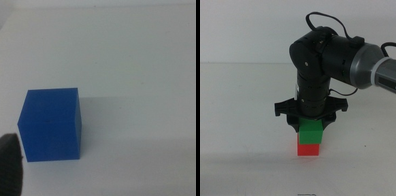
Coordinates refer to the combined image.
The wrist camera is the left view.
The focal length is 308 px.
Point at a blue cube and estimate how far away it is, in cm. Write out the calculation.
Position in the image: (50, 124)
Edges: (47, 89), (51, 161)
Size in pixels = sqrt((51 - 47)^2 + (161 - 89)^2) = 72 px
Physical size ≈ 6.8 cm
Depth = focal length * physical size / size in pixels = 308 * 6.8 / 72 = 29.1 cm
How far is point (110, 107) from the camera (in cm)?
36.0
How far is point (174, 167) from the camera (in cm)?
28.5
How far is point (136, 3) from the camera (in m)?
0.610
